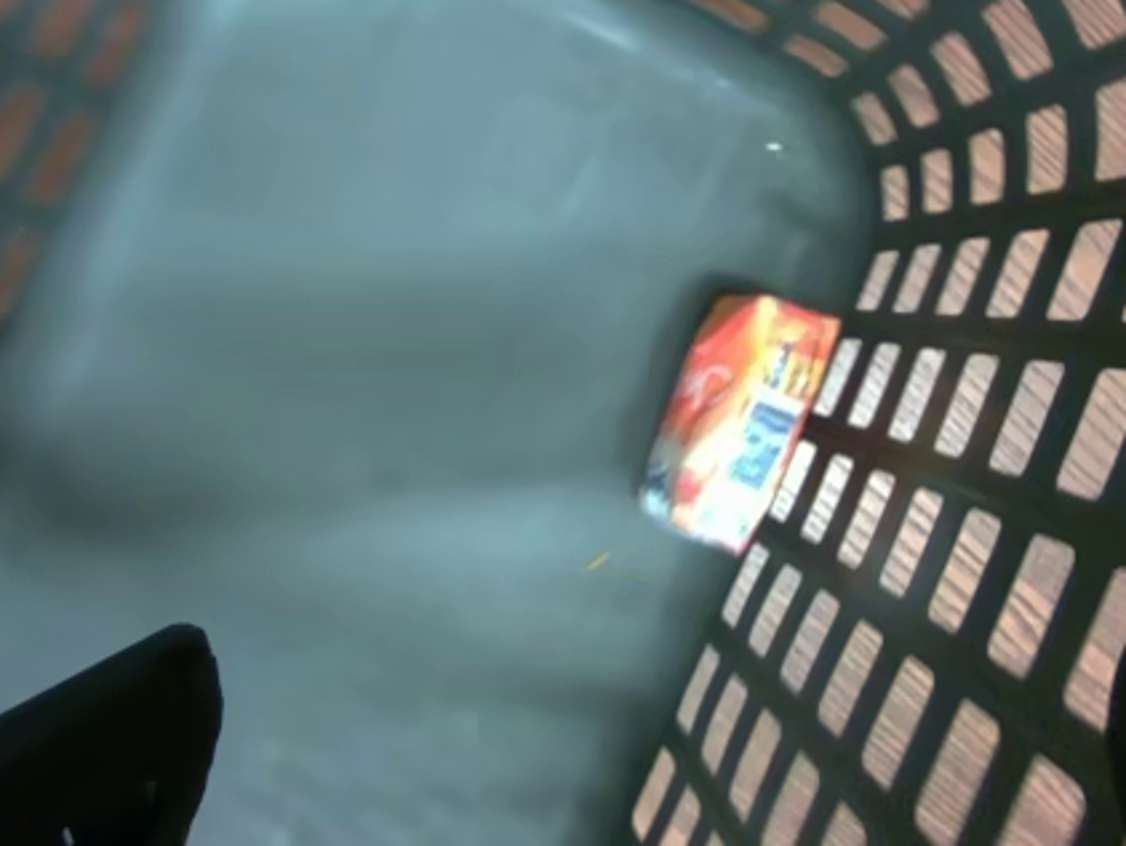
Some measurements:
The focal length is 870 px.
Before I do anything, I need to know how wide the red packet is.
0.040 meters
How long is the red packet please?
0.071 meters
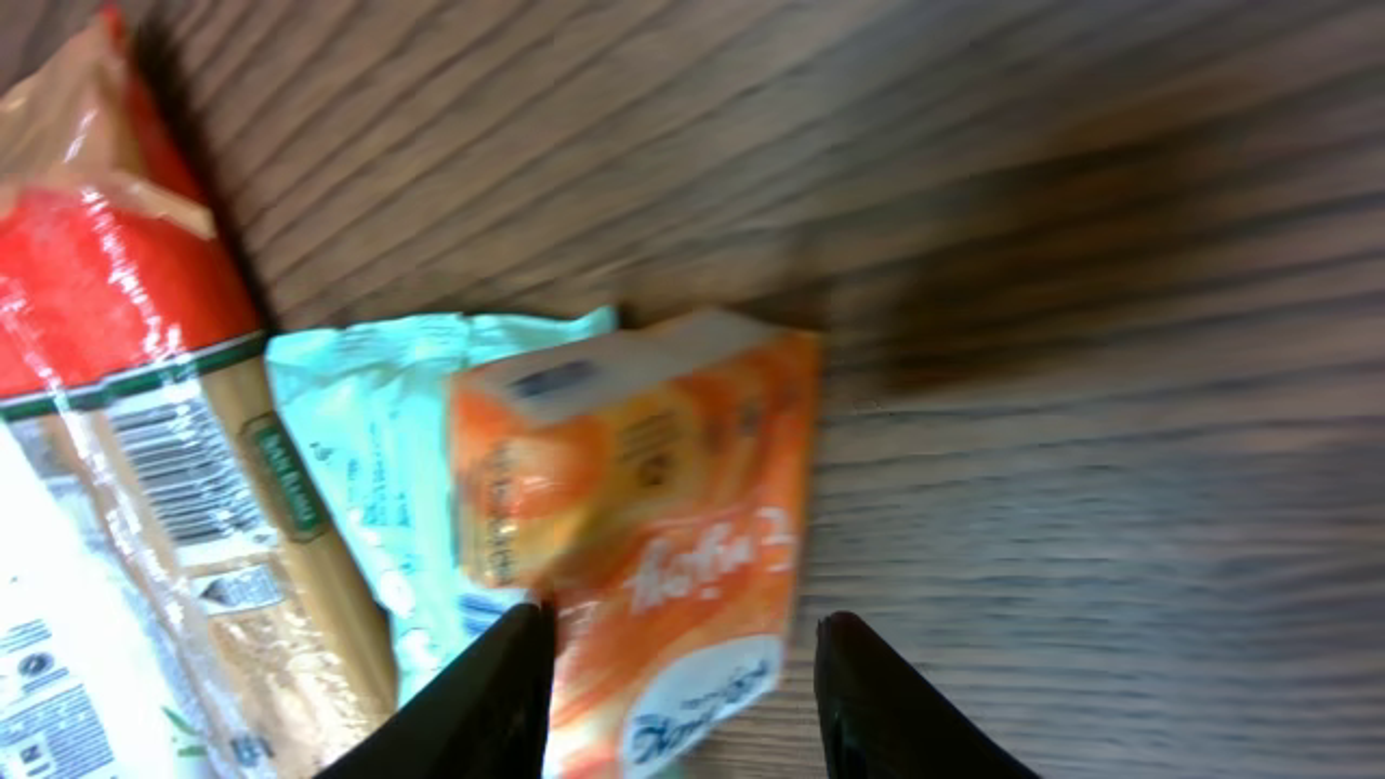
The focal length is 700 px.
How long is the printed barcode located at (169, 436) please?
0.035 meters
